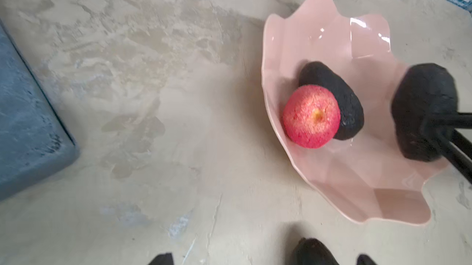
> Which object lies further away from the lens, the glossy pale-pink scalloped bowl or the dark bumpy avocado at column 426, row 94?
glossy pale-pink scalloped bowl
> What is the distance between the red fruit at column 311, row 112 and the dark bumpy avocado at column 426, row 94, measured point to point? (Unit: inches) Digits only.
4.2
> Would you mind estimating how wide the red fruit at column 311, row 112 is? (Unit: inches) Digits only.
2.1
